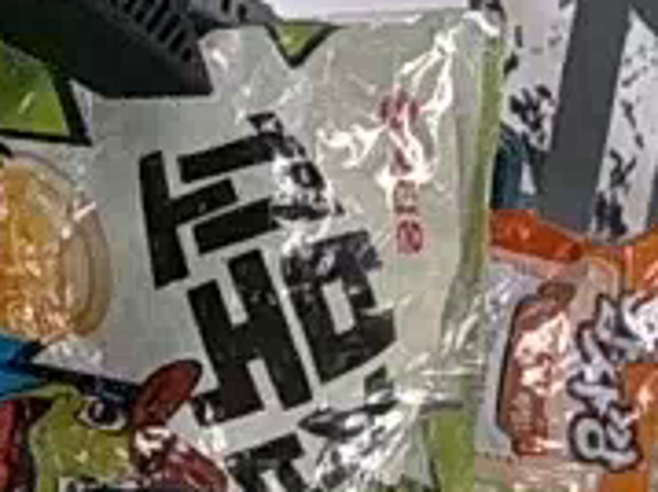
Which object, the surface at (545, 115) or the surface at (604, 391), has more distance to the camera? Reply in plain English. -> Of the pair the surface at (545, 115) and the surface at (604, 391), the one farther out is the surface at (545, 115).
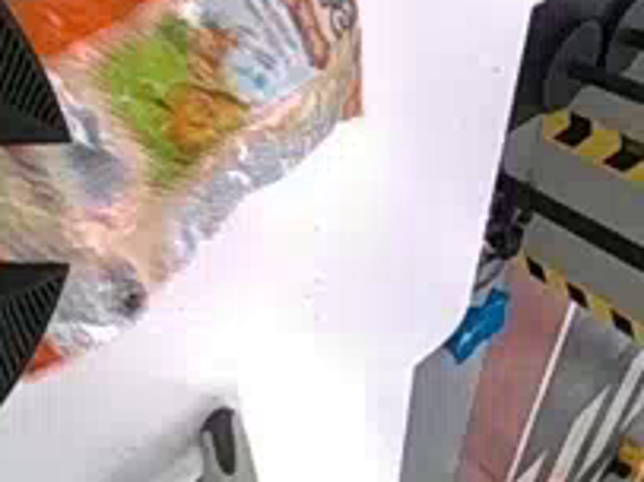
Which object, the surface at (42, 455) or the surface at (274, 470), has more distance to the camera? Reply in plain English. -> Of the pair the surface at (42, 455) and the surface at (274, 470), the one farther out is the surface at (274, 470).
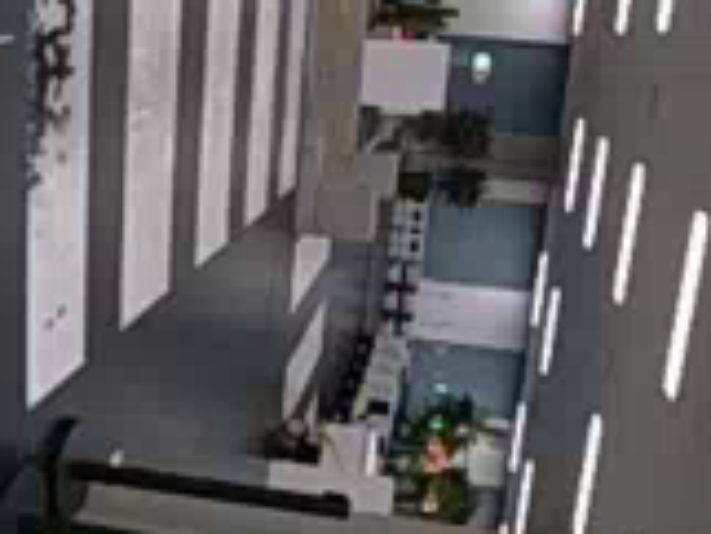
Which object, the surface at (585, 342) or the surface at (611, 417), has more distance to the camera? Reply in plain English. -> Of the pair the surface at (585, 342) and the surface at (611, 417), the one farther out is the surface at (585, 342).
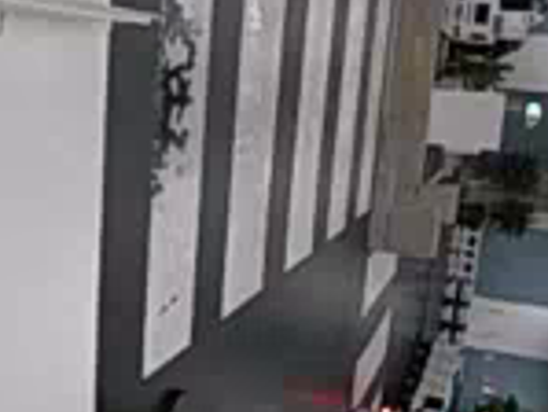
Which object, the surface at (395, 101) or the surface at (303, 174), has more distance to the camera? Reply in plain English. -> Of the pair the surface at (395, 101) and the surface at (303, 174), the one farther out is the surface at (395, 101).
